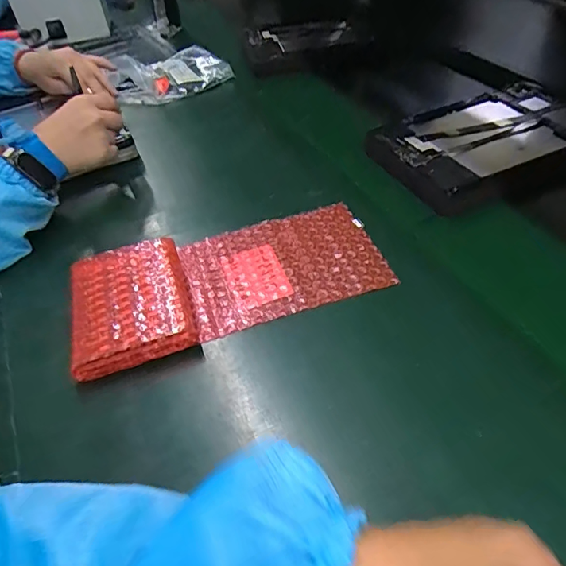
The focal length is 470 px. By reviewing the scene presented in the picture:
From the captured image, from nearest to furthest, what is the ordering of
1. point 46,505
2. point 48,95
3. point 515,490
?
point 46,505, point 515,490, point 48,95

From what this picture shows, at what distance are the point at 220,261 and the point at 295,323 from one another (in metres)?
0.105

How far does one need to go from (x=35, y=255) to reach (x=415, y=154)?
1.382ft

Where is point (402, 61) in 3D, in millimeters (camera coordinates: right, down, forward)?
(317, -586, 1249)

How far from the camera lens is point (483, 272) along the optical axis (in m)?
0.426

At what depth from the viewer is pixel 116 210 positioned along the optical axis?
1.925ft

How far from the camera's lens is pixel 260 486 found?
0.673ft

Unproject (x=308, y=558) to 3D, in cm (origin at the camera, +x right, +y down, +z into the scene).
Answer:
(1.0, 10.7, 18.4)

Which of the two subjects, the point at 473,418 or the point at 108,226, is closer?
the point at 473,418

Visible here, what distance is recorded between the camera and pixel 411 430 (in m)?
0.320

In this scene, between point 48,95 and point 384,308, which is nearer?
point 384,308

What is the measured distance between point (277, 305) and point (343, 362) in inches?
3.15

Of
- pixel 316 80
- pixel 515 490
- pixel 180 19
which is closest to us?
pixel 515 490

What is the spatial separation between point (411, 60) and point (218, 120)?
81.3cm

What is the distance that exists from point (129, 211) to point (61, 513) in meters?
0.410

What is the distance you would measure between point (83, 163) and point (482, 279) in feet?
1.430

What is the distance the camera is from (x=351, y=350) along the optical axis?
362 millimetres

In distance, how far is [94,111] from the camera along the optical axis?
0.518m

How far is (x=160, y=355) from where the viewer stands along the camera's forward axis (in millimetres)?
371

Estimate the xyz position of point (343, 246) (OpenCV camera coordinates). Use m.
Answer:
(0.058, -0.035, 0.448)

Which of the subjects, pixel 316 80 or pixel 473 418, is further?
pixel 316 80

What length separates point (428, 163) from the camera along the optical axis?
51.0cm

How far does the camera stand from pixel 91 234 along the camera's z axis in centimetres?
53.3
